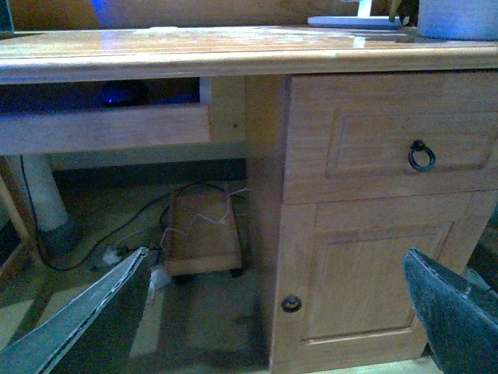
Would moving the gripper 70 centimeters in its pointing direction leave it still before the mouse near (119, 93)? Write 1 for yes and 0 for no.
0
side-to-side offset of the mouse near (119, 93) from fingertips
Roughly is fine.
0.17 meters left
